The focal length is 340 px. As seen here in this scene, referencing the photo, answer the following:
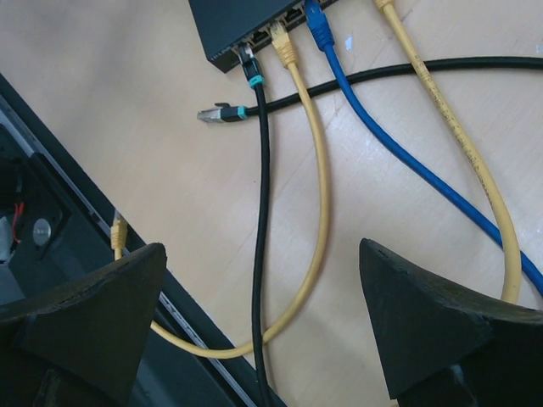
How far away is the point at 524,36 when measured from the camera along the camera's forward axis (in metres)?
0.19

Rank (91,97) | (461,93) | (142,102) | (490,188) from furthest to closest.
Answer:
1. (91,97)
2. (142,102)
3. (461,93)
4. (490,188)

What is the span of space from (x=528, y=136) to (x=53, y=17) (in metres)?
0.49

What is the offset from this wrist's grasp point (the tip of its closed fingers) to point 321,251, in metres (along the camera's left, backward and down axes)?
(-0.037, -0.076, 0.011)

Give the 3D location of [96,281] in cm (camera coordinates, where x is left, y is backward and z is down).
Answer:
(5.2, -9.9, 2.2)

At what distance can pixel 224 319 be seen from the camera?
0.26 meters

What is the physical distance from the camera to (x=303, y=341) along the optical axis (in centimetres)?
23.1

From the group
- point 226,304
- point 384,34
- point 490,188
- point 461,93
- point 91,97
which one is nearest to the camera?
point 490,188

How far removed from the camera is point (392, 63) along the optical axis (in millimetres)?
219

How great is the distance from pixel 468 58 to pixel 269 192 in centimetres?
15.2

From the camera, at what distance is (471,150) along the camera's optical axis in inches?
7.29

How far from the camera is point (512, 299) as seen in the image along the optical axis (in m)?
0.17

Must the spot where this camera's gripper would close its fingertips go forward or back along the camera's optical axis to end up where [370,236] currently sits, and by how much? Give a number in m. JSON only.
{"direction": "forward", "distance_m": 0.068}

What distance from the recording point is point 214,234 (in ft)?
0.89

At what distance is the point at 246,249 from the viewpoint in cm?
25.7

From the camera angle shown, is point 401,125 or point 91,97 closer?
point 401,125

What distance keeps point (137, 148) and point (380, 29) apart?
0.23 meters

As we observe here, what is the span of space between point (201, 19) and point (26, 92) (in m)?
0.29

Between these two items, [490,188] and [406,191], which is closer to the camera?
[490,188]

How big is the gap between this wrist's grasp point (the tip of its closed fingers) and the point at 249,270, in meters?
0.11

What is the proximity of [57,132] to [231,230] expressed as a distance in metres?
0.26

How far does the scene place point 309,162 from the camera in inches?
9.45

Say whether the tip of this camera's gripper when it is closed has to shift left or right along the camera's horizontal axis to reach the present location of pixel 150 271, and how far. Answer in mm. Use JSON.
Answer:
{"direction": "left", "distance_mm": 43}

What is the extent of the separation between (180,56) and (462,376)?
1.030 ft

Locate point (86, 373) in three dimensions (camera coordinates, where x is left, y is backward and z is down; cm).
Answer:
(4.9, -8.7, 4.4)

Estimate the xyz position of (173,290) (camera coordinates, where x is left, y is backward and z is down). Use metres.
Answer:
(0.086, -0.288, 0.073)

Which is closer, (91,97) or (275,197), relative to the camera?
(275,197)
